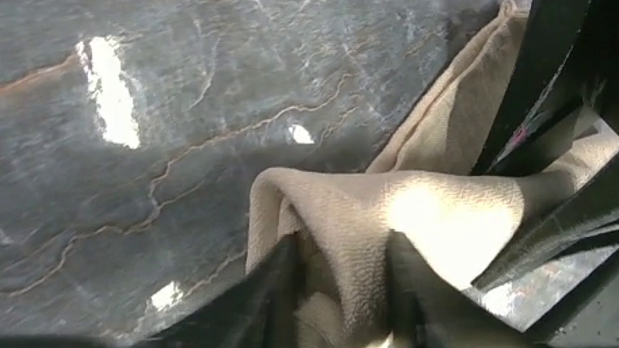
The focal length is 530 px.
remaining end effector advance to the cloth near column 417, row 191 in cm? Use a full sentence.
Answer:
The forward offset of the cloth from the gripper's fingertips along the approach axis is 1.6 cm.
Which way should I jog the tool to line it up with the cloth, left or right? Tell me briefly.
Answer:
Measured against the claw, the cloth lies right.
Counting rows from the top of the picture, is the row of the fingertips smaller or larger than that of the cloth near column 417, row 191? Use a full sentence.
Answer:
The row number is larger for the fingertips.
